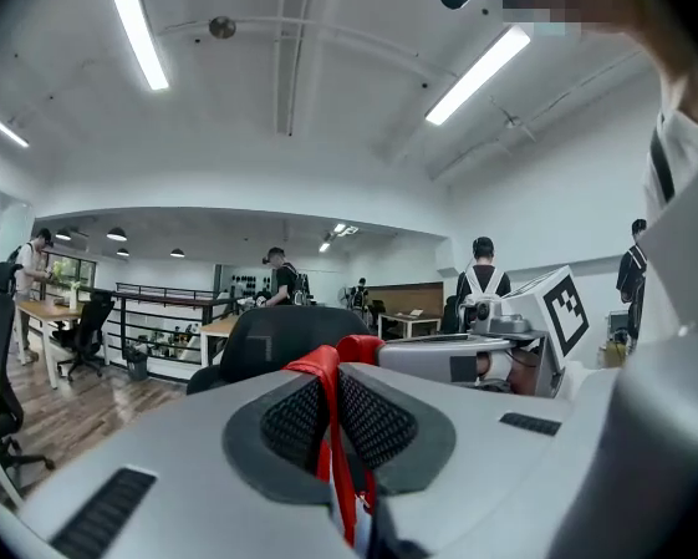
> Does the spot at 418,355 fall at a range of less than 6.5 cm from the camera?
no
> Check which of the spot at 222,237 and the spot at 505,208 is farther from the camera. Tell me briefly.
The farther one is the spot at 222,237.
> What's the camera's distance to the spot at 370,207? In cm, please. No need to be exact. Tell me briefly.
It's 259 cm away.
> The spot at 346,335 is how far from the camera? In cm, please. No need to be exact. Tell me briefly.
It's roughly 44 cm from the lens.
